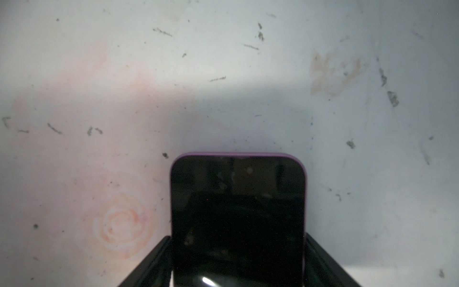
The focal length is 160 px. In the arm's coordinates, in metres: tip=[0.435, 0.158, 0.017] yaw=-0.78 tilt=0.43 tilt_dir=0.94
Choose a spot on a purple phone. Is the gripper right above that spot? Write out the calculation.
Purple phone: pixel (238, 195)
Going straight down, the gripper lands at: (231, 242)
Offset right in the picture ≈ 0.003 m
Offset up in the picture ≈ 0.028 m
Picture right, in the arm's axes = (cos(yaw), sin(yaw)) = (cos(-0.78), sin(-0.78)) = (0.711, -0.703)
Picture up, in the arm's axes = (-sin(yaw), cos(yaw)) = (0.703, 0.711)
Move = offset right × picture right + offset up × picture up = 0.003 × (0.711, -0.703) + 0.028 × (0.703, 0.711) = (0.022, 0.018) m
New position = tip + move = (0.435, 0.158) + (0.022, 0.018) = (0.457, 0.176) m
Length of the move = √(0.022² + 0.018²) = 0.028 m
Lined up (within 0.02 m)? 0.028 ≥ 0.02, so no
